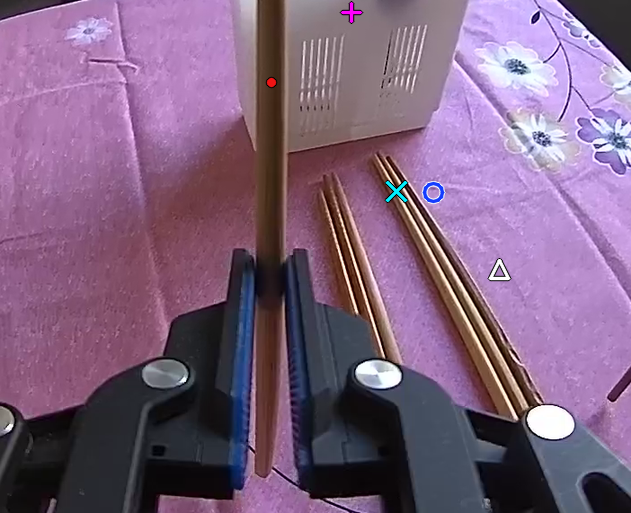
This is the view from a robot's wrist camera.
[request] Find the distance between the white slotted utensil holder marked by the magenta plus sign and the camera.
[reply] 0.277 m
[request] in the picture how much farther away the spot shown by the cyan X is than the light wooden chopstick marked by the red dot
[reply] 0.249 m
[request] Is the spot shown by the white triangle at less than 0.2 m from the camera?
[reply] Nope
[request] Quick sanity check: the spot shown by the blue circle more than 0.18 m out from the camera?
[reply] Yep
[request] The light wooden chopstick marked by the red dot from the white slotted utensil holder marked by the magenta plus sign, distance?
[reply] 0.199 m
